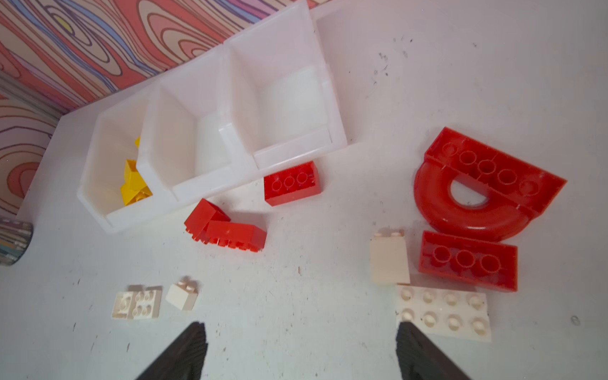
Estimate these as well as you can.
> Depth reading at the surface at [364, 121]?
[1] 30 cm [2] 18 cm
1
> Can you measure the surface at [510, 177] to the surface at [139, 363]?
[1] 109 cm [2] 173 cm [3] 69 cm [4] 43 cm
4
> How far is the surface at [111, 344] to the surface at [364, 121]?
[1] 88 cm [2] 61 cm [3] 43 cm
3
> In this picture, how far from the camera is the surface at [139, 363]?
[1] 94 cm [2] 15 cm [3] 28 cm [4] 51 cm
3
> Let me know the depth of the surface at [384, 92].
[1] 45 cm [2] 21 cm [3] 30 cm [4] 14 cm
3
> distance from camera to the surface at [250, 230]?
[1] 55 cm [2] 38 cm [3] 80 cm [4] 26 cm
4
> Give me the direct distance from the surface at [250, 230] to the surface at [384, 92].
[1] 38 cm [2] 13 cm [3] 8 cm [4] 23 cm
4
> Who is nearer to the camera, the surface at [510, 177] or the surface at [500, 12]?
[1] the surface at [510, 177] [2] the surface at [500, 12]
1
